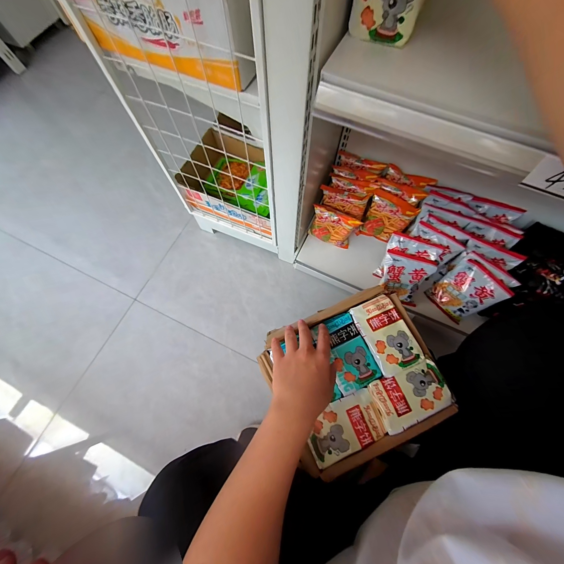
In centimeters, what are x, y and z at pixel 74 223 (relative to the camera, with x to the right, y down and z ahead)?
(-78.0, -21.9, 93.2)

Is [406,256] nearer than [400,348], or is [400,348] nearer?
[400,348]

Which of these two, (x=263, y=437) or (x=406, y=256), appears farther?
(x=406, y=256)

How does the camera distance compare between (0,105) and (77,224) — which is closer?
(77,224)

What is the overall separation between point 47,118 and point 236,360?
1664 millimetres

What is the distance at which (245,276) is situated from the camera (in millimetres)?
900

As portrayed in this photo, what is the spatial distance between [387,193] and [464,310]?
387mm

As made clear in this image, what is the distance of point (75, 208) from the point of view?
3.154ft

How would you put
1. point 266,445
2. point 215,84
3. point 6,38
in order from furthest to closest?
point 6,38 > point 215,84 > point 266,445

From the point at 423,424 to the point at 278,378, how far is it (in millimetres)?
275

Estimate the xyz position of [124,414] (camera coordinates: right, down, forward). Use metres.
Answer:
(-0.484, 0.409, 0.761)

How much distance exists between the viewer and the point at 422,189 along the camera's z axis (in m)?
0.699

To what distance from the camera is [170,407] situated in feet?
2.508

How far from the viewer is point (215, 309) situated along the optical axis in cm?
87.1

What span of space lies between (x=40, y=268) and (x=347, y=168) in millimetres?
1151

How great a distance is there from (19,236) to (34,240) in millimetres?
70

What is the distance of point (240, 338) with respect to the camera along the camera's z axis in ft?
2.738

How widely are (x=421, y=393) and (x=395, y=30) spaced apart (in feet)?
1.782

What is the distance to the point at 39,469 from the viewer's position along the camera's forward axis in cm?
77.4

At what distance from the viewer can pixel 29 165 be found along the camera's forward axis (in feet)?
3.720

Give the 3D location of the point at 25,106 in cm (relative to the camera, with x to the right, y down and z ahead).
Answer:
(-130.8, -89.6, 126.2)

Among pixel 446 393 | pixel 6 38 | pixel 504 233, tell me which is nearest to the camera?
pixel 446 393

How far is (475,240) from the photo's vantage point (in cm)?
64.6
